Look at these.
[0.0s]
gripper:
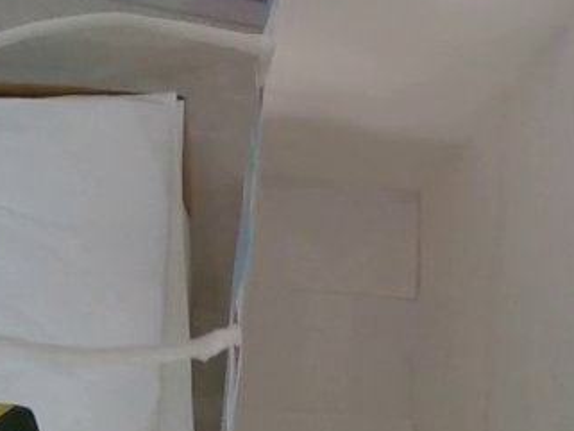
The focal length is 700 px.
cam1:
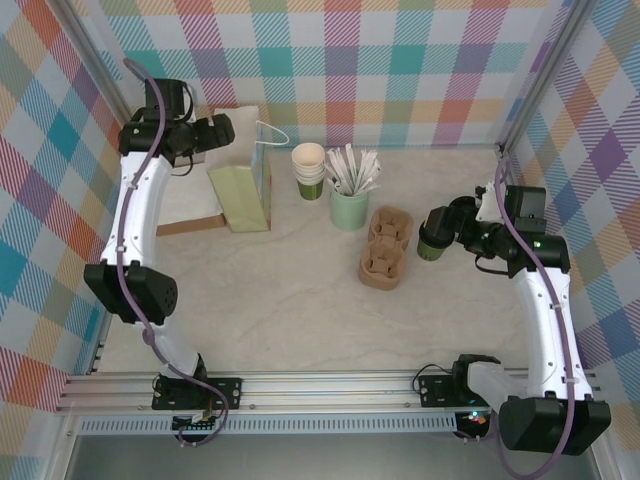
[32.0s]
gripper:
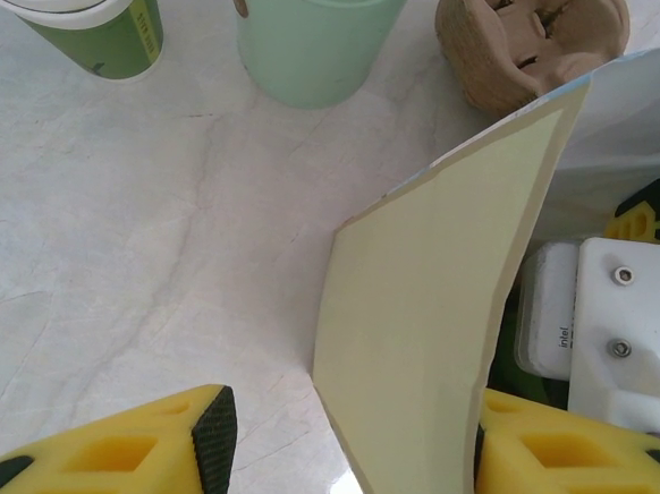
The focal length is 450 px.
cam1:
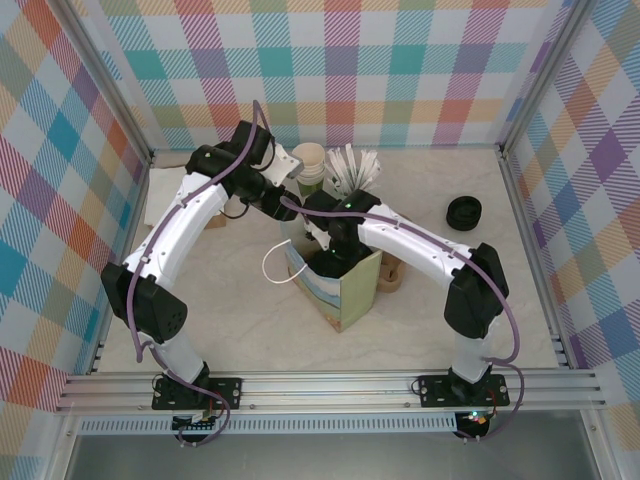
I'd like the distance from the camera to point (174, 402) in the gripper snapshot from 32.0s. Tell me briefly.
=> It's roughly 3.2 inches from the lens.
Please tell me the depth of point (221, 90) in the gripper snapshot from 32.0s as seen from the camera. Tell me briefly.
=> It's roughly 13.0 inches from the lens.
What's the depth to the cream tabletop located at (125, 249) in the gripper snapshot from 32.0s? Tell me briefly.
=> The cream tabletop located at (125, 249) in the gripper snapshot from 32.0s sits about 12.4 inches away.
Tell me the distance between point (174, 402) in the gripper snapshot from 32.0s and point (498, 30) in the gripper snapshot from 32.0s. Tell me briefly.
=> Looks like 11.2 inches.
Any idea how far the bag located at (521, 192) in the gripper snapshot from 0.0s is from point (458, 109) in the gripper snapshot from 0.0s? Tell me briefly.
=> Around 2.4 inches, point to point.
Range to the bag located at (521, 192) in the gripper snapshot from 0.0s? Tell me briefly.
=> It's about 11.2 inches away.
